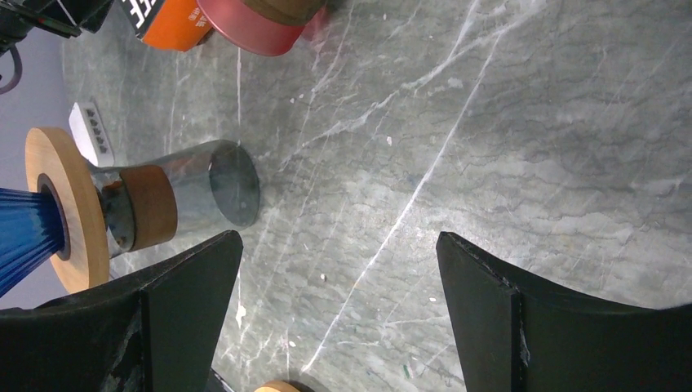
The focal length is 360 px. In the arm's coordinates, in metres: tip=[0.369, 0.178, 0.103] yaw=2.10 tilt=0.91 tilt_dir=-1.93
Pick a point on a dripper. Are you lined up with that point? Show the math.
Dripper: at (25, 237)
Going straight down, the gripper lands at: (436, 200)
Gap right in the image ≈ -0.196 m
Gap up in the image ≈ -0.023 m
Image right, in the arm's axes = (cos(yaw), sin(yaw)) = (cos(2.10), sin(2.10)) = (-0.505, 0.863)
Image up, in the arm's axes = (-sin(yaw), cos(yaw)) = (-0.863, -0.505)
Move = gap right · image right + gap up · image up = -0.196 · (-0.505, 0.863) + (-0.023) · (-0.863, -0.505) = (0.119, -0.158) m
Goal = tip + move = (0.369, 0.178) + (0.119, -0.158) = (0.488, 0.020) m
Length of the move = √(0.119² + (-0.158)²) = 0.198 m
Lined up (within 0.02 m)? 0.198 ≥ 0.02, so no
